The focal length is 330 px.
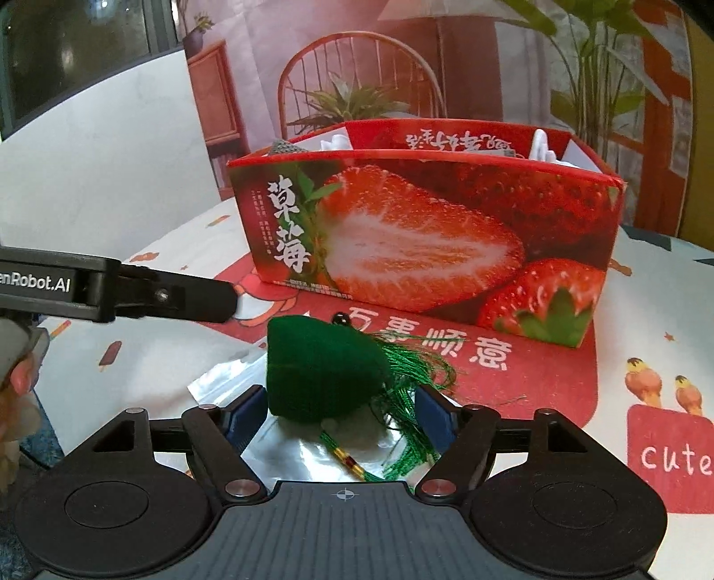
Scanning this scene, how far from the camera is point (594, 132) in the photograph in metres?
0.421

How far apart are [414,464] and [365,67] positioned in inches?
28.70

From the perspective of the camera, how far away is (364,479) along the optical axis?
0.506 ft

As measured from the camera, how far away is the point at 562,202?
0.160 meters

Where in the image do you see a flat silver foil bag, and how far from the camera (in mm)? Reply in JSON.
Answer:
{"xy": [223, 379], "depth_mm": 229}

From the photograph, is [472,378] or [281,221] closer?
[472,378]

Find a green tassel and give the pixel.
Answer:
(415, 370)

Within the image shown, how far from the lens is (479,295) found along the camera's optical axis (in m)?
0.230

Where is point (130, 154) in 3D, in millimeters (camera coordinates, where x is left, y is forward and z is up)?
(785, 947, 580)

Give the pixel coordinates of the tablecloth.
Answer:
[647,312]

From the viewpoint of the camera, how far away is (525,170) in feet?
0.529

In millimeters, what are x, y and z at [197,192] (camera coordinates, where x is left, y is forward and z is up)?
(558, 1135, 456)

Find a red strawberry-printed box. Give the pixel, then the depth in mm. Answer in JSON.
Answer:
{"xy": [429, 241], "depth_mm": 224}

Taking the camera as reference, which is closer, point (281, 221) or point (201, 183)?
point (281, 221)

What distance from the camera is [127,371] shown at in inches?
10.22

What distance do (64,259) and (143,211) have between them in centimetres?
117.6

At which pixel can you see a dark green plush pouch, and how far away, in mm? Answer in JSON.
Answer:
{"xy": [326, 370], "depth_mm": 164}

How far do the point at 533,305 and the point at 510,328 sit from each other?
2.8 centimetres

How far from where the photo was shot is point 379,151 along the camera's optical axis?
7.87 inches

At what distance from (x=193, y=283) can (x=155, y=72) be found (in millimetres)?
1243

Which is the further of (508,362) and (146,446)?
(508,362)

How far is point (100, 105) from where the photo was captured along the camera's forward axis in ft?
2.615
